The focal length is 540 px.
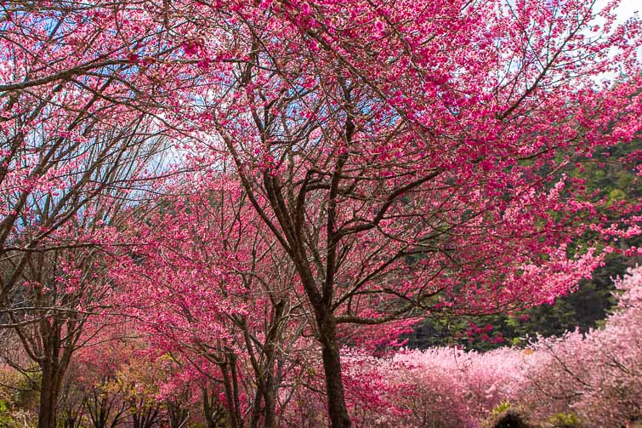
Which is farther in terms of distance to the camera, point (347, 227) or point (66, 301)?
point (66, 301)

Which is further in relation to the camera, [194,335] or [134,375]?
[134,375]

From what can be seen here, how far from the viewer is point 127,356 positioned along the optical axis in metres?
26.3

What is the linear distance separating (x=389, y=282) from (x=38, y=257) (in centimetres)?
734

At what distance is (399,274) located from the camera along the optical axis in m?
10.7

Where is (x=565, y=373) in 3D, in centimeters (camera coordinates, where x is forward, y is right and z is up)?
(1654, 737, -480)

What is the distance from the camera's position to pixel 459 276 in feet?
28.9

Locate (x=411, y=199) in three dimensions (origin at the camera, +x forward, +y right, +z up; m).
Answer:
(9.85, 1.66, 0.28)

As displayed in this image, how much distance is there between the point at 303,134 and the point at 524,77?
321 cm

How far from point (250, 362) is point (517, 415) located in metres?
10.3

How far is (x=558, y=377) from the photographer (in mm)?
16907

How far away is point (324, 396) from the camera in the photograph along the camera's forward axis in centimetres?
1566

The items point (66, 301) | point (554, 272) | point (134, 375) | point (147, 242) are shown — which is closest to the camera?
point (147, 242)

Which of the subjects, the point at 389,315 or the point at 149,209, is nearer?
the point at 389,315

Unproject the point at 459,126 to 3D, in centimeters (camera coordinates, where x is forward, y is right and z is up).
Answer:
(382, 99, 63)

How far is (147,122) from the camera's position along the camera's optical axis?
9451mm

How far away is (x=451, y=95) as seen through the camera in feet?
14.7

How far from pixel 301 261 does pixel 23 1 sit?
5023mm

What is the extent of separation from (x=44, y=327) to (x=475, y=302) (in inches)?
343

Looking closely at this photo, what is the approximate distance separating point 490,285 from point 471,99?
3.81 metres

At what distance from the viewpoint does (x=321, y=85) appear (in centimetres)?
343

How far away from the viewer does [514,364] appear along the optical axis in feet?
74.0

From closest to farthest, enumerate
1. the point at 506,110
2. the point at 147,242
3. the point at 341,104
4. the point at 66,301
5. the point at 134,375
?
the point at 341,104 → the point at 506,110 → the point at 147,242 → the point at 66,301 → the point at 134,375
